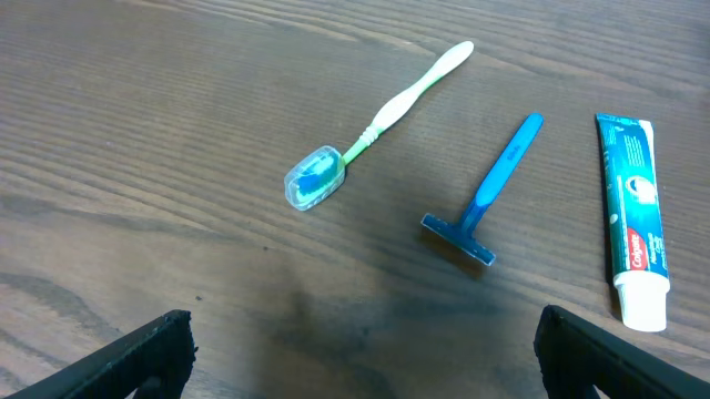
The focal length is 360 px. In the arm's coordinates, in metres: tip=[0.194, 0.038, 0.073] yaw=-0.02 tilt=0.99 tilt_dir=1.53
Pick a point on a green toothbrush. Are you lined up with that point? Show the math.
Green toothbrush: at (314, 177)
Where the gripper would land if lowered vertically: (351, 365)
Error right in the image ≈ -0.022 m
Error up in the image ≈ 0.092 m
Image right, in the arm's axes = (cos(yaw), sin(yaw)) = (cos(-0.02), sin(-0.02)) = (1.000, -0.020)
Image up, in the arm's axes = (-sin(yaw), cos(yaw)) = (0.020, 1.000)
Move = error right * image right + error up * image up = -0.022 * (1.000, -0.020) + 0.092 * (0.020, 1.000) = (-0.020, 0.092) m
New position = tip + move = (0.194, 0.038) + (-0.020, 0.092) = (0.174, 0.130) m
Length of the move = sqrt((-0.020)^2 + 0.092^2) = 0.094 m
Lined up (within 0.02 m)? 0.094 >= 0.02, so no
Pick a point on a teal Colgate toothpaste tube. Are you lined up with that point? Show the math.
Teal Colgate toothpaste tube: at (641, 283)
Where the gripper would land if lowered vertically: (351, 365)
Error right in the image ≈ 0.137 m
Error up in the image ≈ 0.034 m
Image right, in the arm's axes = (cos(yaw), sin(yaw)) = (cos(-0.02), sin(-0.02)) = (1.000, -0.020)
Image up, in the arm's axes = (-sin(yaw), cos(yaw)) = (0.020, 1.000)
Move = error right * image right + error up * image up = 0.137 * (1.000, -0.020) + 0.034 * (0.020, 1.000) = (0.138, 0.031) m
New position = tip + move = (0.194, 0.038) + (0.138, 0.031) = (0.332, 0.069) m
Length of the move = sqrt(0.138^2 + 0.031^2) = 0.141 m
Lined up (within 0.02 m)? 0.141 >= 0.02, so no
